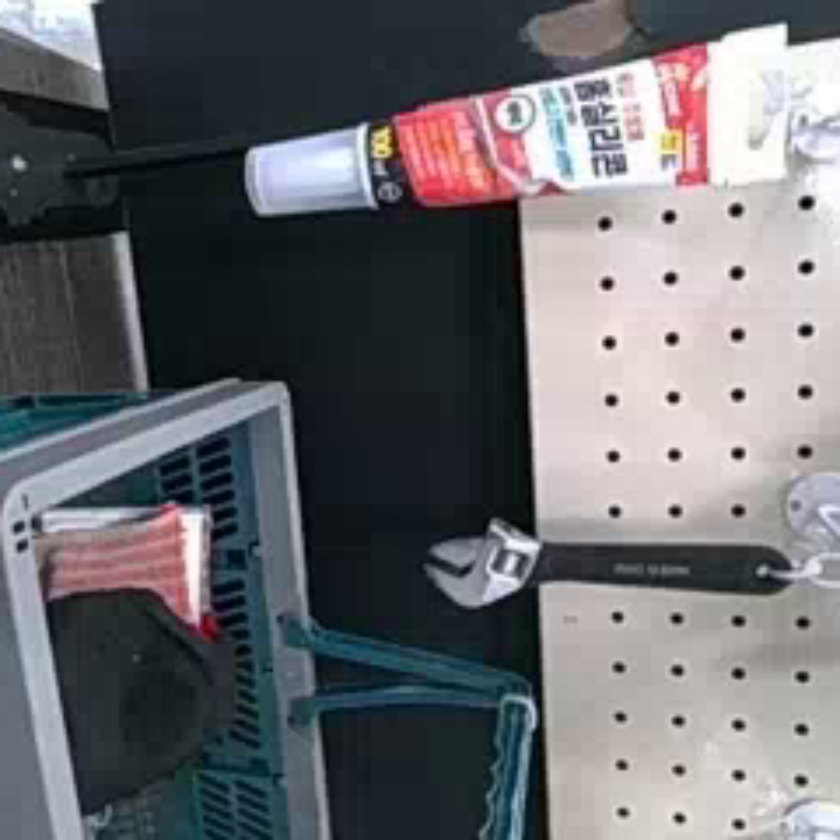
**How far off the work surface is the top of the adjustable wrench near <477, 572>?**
Its top is 0.355 m up.

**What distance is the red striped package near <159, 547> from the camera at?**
Roughly 0.355 m from the viewpoint.

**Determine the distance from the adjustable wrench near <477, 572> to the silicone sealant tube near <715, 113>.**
The distance is about 0.204 m.

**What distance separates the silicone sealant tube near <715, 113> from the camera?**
I'd estimate 0.274 m.

